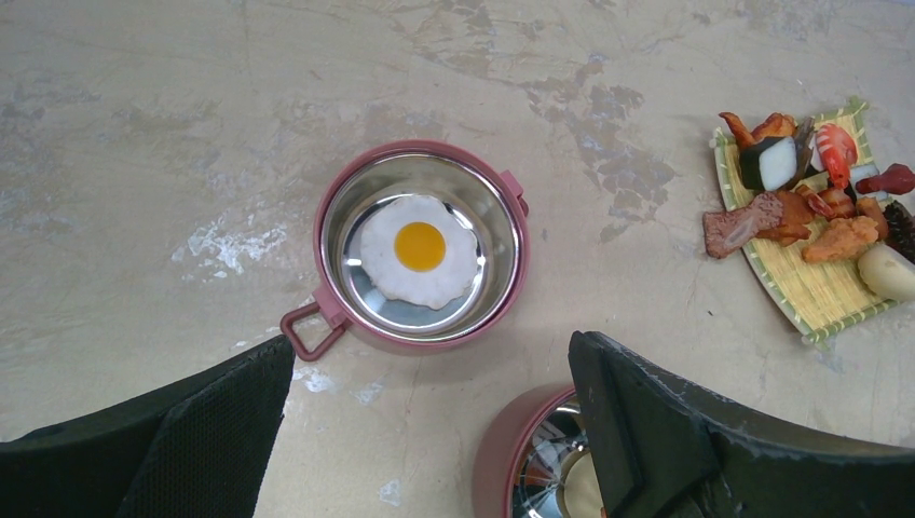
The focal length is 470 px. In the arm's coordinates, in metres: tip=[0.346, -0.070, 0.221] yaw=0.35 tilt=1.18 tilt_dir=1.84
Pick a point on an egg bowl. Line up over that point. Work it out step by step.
Egg bowl: at (517, 231)
Going straight down, the gripper lands at: (394, 386)
Offset right in the picture: about 0.077 m
Offset up in the picture: about 0.104 m
Picture right, in the arm's axes = (cos(yaw), sin(yaw)) = (cos(0.35), sin(0.35)) = (0.939, 0.343)
Picture up, in the arm's axes = (-sin(yaw), cos(yaw)) = (-0.343, 0.939)
Move = offset right * picture right + offset up * picture up = 0.077 * (0.939, 0.343) + 0.104 * (-0.343, 0.939) = (0.037, 0.124) m
Goal = tip + move = (0.346, -0.070) + (0.037, 0.124) = (0.383, 0.054) m
Distance to move = sqrt(0.037^2 + 0.124^2) = 0.129 m
Lined up before the move (within 0.02 m)? 0.129 >= 0.02, so no
